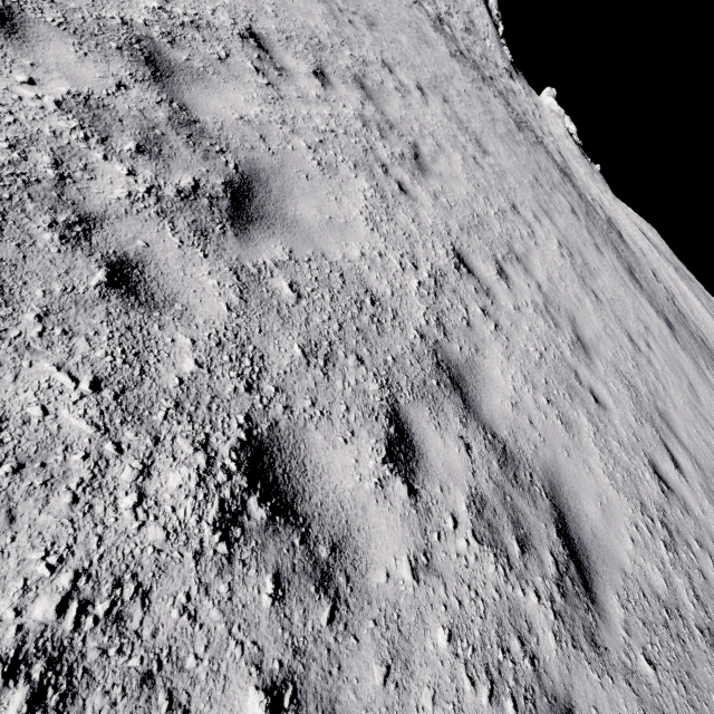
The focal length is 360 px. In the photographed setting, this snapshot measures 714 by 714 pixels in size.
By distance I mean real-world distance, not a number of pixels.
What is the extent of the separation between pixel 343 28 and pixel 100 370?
9023mm

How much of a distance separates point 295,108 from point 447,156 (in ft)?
12.5

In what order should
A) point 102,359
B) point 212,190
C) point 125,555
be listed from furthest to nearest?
point 212,190
point 102,359
point 125,555

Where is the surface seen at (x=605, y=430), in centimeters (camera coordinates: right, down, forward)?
(335, 99, 481)

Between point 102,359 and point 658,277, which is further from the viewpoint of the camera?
point 658,277

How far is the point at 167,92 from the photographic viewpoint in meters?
3.24

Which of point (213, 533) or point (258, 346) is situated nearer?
point (213, 533)

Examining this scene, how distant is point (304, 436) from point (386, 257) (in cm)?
244

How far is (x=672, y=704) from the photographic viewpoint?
2.76 meters

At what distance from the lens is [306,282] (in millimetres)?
2926

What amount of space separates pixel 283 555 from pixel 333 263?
95.1 inches

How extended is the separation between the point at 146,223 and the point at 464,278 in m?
3.69

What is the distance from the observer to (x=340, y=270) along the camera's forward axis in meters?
3.32

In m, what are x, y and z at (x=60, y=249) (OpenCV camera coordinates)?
(-1.57, -0.57, 1.89)

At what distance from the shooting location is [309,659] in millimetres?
1545

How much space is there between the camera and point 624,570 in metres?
3.39

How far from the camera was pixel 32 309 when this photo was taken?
1.66 m

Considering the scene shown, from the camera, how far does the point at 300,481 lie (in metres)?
1.96

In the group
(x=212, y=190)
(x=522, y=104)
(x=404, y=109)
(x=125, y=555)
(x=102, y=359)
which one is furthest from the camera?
(x=522, y=104)

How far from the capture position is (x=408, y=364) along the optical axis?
3152 millimetres

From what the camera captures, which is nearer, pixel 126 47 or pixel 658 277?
pixel 126 47

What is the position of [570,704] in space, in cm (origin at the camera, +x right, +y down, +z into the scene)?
(132, 215, 221)

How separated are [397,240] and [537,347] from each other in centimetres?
245
